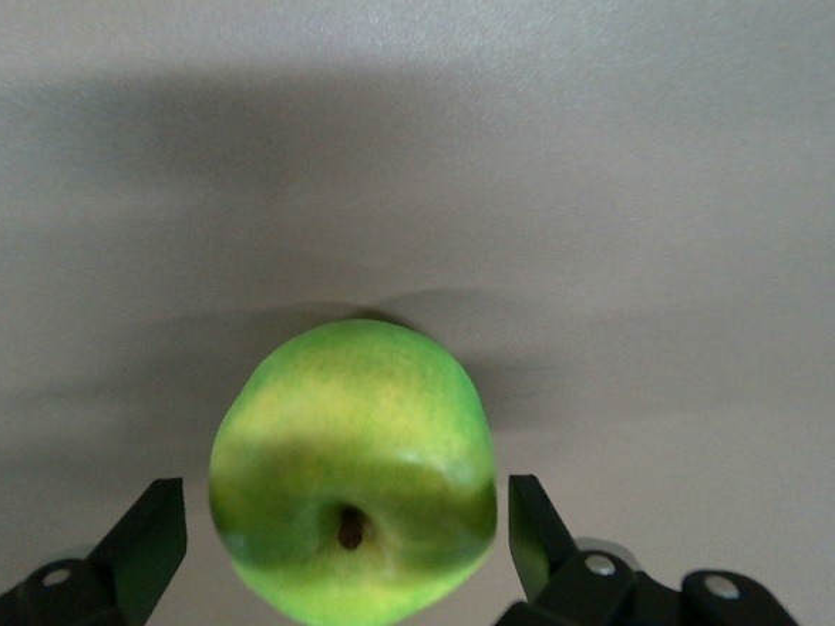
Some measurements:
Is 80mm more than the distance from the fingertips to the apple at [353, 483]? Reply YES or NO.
YES.

